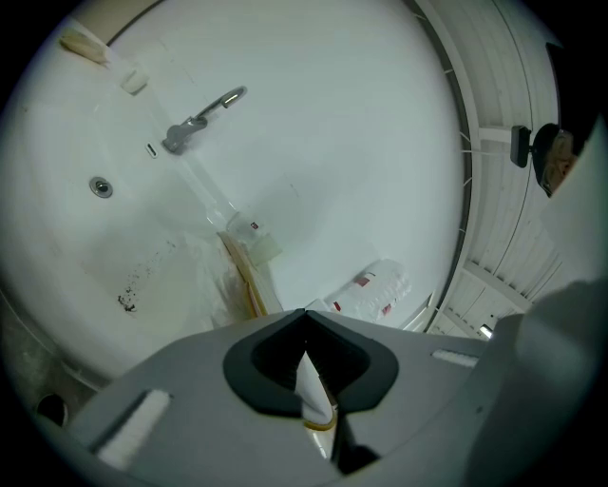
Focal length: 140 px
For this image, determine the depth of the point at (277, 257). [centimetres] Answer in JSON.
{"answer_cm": 57.3}
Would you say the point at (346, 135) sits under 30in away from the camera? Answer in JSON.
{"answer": true}
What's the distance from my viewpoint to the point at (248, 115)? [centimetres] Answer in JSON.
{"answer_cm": 34.1}
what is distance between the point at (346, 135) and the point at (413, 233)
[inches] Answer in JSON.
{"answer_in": 30.4}
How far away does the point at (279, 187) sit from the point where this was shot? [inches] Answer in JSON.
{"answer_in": 18.4}
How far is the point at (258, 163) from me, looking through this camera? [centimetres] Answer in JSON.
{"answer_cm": 41.3}
